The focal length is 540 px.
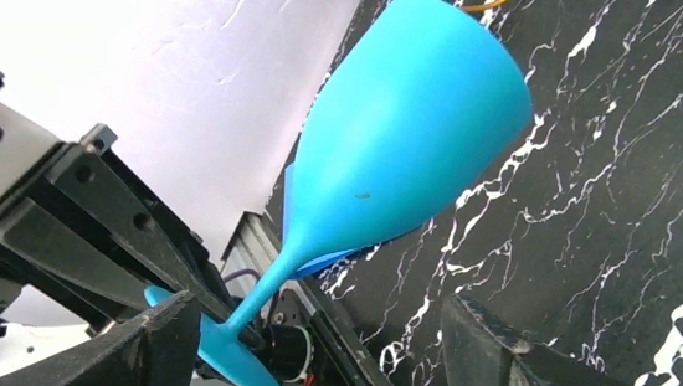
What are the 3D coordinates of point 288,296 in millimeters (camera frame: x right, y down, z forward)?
(-68, 133, 686)

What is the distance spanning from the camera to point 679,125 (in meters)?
0.361

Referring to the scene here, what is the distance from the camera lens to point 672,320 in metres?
0.328

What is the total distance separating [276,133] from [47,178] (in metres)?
0.585

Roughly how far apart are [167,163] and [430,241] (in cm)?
42.7

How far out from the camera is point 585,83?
0.432 m

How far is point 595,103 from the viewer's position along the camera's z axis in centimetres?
41.9

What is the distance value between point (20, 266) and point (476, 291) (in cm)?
34.2

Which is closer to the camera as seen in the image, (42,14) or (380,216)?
(380,216)

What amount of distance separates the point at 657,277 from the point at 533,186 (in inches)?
4.93

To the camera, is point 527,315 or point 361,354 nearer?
point 527,315

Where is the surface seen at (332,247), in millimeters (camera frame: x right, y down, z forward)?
(-4, 24, 229)

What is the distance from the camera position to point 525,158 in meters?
0.457

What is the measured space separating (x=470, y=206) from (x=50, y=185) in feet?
1.153

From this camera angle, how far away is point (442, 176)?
22.0cm

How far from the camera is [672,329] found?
0.325 meters

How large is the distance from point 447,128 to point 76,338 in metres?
0.451

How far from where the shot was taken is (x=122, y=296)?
241mm

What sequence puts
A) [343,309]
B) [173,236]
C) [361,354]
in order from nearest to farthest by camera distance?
[173,236]
[361,354]
[343,309]

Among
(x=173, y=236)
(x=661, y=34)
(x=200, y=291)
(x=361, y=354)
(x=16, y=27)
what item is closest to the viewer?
(x=200, y=291)

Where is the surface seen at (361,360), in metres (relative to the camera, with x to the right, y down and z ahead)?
(0.021, 0.174, 0.546)

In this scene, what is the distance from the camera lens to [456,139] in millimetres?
216

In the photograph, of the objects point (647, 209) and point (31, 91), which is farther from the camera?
point (31, 91)
